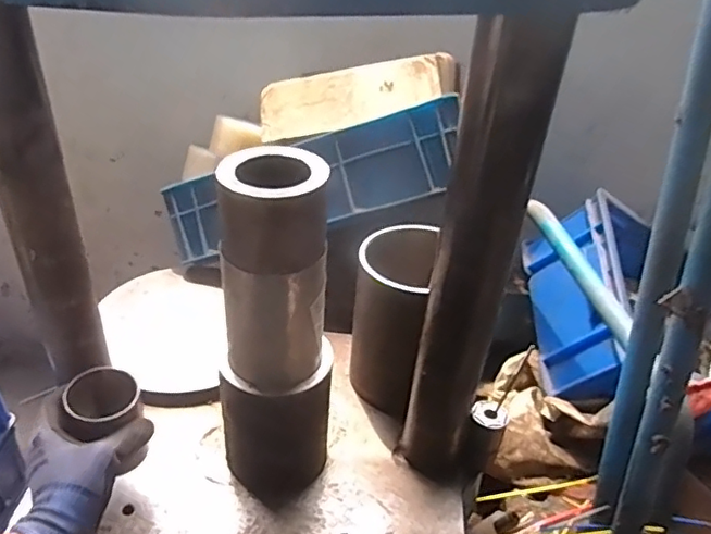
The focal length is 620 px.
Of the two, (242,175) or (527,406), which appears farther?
(527,406)

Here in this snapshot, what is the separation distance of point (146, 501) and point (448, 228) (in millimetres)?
403

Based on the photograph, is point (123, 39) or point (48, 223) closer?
point (48, 223)

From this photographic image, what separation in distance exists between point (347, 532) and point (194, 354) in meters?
0.336

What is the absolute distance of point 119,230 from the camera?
1196 millimetres

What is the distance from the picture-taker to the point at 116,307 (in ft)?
2.726

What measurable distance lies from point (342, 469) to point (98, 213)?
766mm

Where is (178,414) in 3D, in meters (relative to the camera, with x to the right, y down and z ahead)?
(-0.209, 0.174, 0.701)

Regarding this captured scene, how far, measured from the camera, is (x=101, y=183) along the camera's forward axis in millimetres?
1144

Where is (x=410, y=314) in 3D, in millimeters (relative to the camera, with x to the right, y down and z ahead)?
(52, 51, 646)

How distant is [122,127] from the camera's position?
111.1 cm

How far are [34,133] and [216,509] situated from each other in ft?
1.311

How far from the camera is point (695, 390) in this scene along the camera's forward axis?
79.1 centimetres

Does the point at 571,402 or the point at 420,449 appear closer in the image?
the point at 420,449

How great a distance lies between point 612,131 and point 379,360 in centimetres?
56.6

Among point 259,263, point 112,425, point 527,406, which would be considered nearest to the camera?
point 259,263

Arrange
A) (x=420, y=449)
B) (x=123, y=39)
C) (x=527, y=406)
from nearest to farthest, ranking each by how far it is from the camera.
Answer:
(x=420, y=449), (x=527, y=406), (x=123, y=39)

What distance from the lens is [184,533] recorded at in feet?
1.928

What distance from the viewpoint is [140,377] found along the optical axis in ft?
2.525

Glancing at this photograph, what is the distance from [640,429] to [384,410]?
0.267m

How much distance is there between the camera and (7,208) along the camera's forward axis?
52.9 centimetres

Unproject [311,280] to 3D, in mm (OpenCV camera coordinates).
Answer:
(-39, 12, 524)

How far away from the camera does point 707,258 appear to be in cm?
50.7
